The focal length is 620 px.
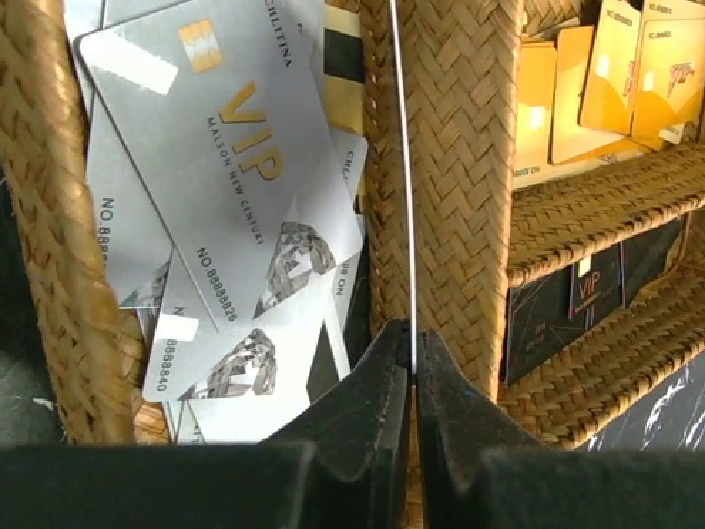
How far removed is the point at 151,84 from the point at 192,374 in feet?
0.261

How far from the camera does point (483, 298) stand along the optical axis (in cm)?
17.1

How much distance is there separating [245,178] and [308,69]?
0.035m

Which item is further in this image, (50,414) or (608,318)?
(608,318)

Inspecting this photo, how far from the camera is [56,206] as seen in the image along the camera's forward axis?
10.0 cm

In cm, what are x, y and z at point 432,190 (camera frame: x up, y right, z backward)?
(2.1, 2.3, -17.7)

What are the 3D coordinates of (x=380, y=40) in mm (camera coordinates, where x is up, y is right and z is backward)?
(64, 9, -177)

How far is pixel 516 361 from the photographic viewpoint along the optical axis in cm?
26.8

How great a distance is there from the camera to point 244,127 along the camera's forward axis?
16.8 cm

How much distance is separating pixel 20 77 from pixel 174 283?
0.076 metres

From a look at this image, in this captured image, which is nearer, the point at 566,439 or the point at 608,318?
the point at 566,439

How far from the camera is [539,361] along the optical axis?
0.281m

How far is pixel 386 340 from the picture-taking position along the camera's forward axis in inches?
5.09

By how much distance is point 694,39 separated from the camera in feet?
0.992

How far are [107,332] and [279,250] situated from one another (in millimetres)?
85

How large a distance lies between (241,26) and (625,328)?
243 millimetres

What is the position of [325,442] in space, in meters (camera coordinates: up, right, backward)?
(-0.023, -0.003, -0.080)

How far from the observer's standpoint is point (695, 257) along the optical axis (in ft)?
1.176

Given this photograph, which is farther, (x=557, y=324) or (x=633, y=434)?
(x=633, y=434)

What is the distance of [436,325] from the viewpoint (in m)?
0.191

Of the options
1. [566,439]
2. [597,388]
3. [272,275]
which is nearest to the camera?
[272,275]

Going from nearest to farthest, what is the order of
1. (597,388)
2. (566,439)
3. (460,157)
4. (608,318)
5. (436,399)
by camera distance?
(436,399), (460,157), (566,439), (597,388), (608,318)

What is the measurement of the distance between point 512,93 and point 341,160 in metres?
0.060
